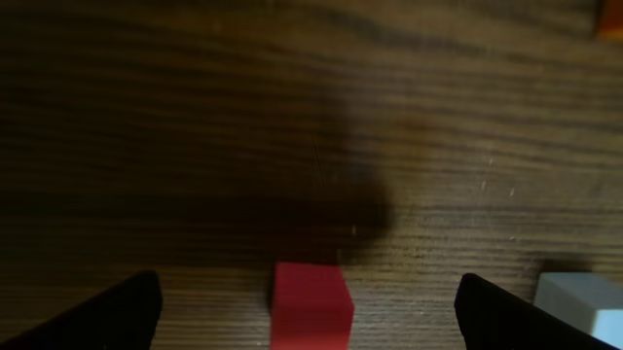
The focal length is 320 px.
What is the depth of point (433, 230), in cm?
13.0
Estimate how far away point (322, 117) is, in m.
0.119
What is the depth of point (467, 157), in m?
0.126
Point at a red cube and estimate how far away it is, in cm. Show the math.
Location: (312, 301)
Edges: (273, 305), (354, 309)
Size in pixels = sqrt((354 - 273)**2 + (309 - 305)**2) = 81 px
Physical size ~ 2.7 cm
Depth = focal length * physical size / size in pixels = 320 * 2.7 / 81 = 10.7 cm
